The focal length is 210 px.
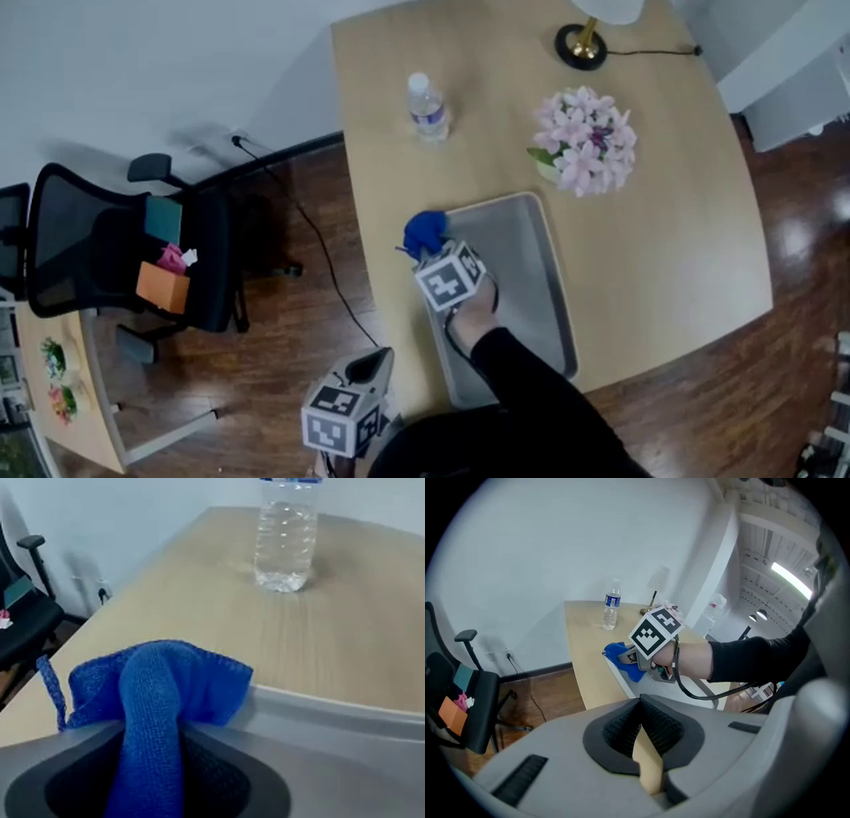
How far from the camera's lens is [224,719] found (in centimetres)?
13.3

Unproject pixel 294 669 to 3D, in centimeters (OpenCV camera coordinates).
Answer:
(6.6, 1.8, 17.2)

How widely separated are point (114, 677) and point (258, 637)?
0.130m

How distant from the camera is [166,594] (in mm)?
238

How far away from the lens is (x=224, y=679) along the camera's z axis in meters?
0.130

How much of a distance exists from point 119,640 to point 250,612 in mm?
134

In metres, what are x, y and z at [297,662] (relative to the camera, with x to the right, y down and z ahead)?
(0.070, 0.013, 0.176)

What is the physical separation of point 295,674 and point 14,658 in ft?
2.947

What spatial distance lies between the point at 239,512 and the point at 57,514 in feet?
2.685

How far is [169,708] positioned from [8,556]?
47.94 inches

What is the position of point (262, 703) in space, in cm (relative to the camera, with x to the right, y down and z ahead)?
(3.0, 3.2, 12.7)

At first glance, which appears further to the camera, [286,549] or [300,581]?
[300,581]

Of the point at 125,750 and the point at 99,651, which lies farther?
the point at 99,651

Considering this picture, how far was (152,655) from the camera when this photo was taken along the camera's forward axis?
10.9 cm

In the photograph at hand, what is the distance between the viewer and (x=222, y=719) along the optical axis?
0.433 feet

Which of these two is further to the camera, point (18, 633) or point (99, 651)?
point (18, 633)

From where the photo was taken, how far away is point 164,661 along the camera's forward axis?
0.361 feet

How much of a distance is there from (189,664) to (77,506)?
36.72 inches

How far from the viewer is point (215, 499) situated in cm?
53.5

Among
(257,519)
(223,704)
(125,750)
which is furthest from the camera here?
(257,519)

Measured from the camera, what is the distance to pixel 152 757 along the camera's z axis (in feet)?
0.263

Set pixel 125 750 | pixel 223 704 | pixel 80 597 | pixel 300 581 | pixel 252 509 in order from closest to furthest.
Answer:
1. pixel 125 750
2. pixel 223 704
3. pixel 300 581
4. pixel 252 509
5. pixel 80 597

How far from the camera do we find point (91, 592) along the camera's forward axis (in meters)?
0.970
